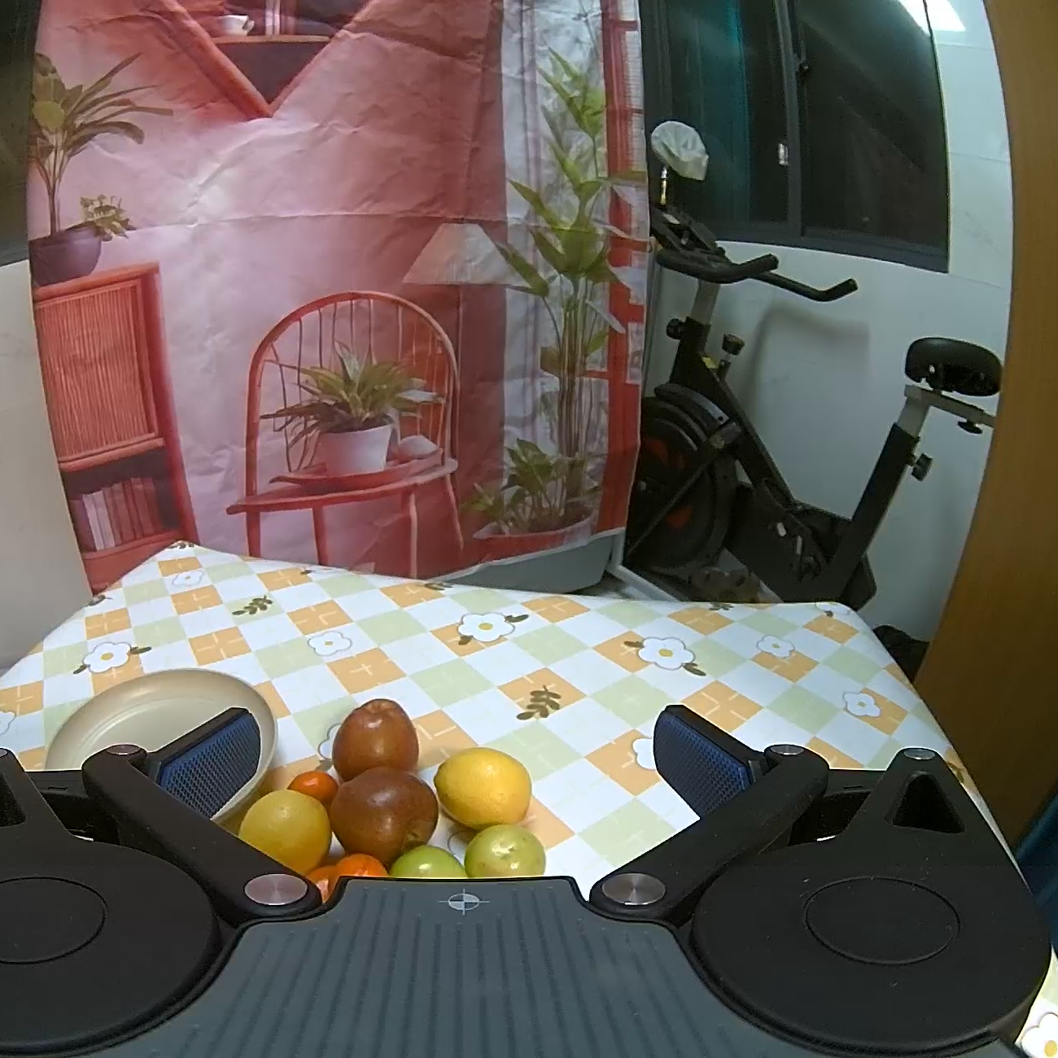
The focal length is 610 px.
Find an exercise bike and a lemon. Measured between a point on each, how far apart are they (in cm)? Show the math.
Exercise bike: pixel (712, 494), depth ≈ 137.4 cm
Lemon: pixel (482, 788), depth ≈ 35.9 cm
Offset in the image plane ≈ 68.2 cm
Depth offset = 137.4 - 35.9 = 101.5 cm
Distance = sqrt(offset in the image plane^2 + depth offset^2) = sqrt(68.2^2 + 101.5^2) = 122.3 cm
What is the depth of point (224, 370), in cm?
90.8
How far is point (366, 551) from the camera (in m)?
1.19
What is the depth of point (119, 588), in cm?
67.6
